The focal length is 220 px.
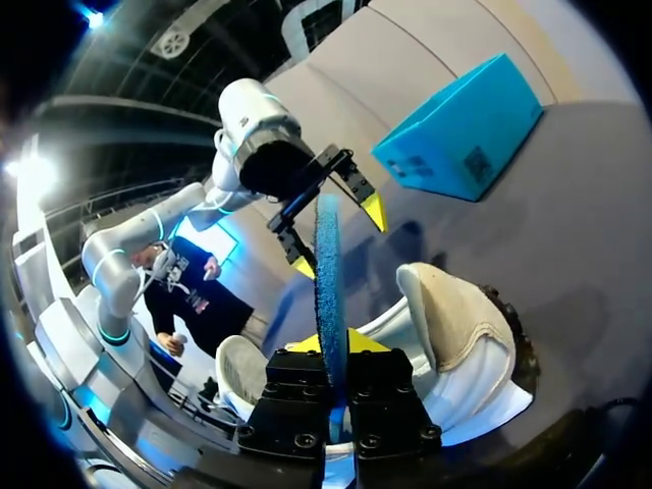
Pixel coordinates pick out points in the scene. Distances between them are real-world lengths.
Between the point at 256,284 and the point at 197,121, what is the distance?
4.441m

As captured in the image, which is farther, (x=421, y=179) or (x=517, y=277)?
(x=421, y=179)

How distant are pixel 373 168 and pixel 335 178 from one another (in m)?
0.316

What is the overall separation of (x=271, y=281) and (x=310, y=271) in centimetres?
201.3

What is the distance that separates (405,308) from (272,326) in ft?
2.049

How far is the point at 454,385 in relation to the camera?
67mm

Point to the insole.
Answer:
(329, 274)

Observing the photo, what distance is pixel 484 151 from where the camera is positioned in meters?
0.239

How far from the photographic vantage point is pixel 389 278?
0.329 meters

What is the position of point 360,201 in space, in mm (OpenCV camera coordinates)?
(19, -49, 207)

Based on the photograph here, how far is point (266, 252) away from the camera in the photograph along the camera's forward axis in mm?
2042

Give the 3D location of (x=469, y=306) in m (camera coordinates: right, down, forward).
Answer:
(0.054, 0.023, 0.076)

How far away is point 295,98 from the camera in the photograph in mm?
1361

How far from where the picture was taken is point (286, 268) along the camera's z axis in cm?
211.0

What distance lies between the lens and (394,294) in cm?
28.8

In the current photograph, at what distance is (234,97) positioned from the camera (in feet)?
0.832

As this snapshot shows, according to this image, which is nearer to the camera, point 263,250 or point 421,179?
point 421,179

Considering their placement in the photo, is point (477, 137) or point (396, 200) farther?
point (396, 200)
